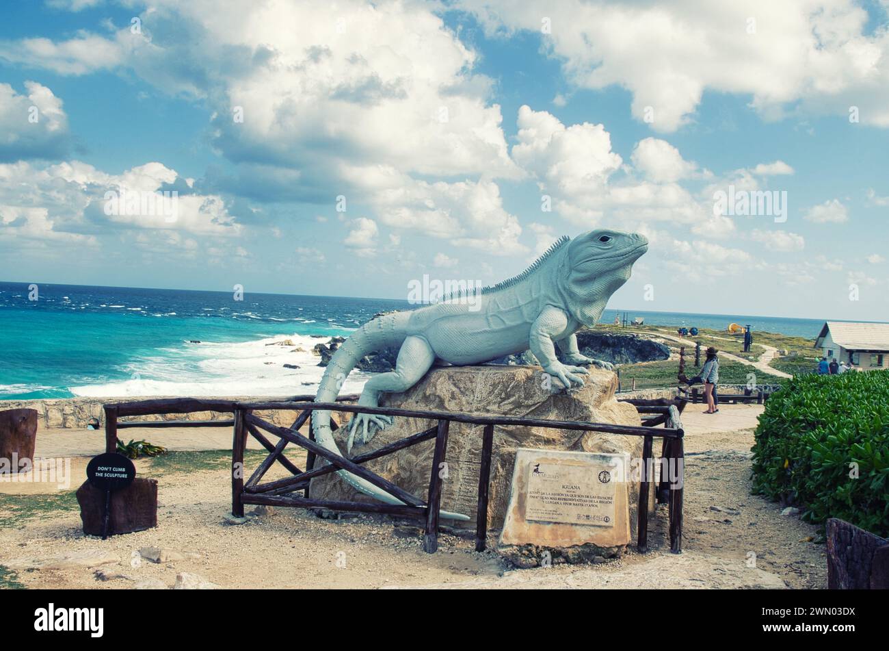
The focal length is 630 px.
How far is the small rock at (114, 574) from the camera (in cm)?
489.8
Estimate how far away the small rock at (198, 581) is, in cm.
460.5
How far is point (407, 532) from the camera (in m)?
6.44
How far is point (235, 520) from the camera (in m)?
6.61
